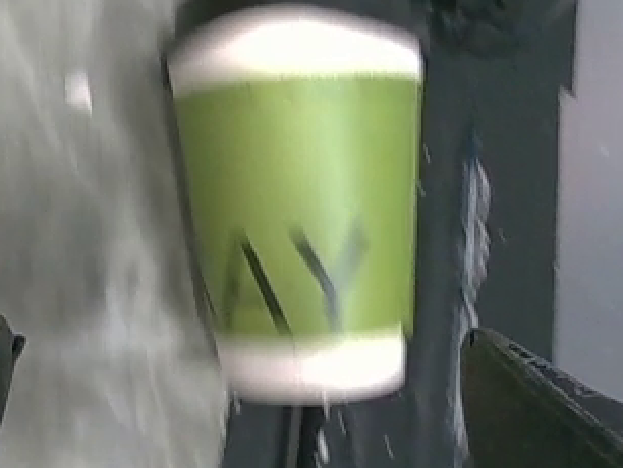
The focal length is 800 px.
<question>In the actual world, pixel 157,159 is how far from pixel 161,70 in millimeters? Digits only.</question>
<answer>33</answer>
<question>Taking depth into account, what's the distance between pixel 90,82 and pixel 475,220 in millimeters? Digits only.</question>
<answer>172</answer>
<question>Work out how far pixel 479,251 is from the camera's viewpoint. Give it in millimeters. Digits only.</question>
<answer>347</answer>
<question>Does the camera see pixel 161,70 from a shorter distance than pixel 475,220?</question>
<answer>Yes.</answer>
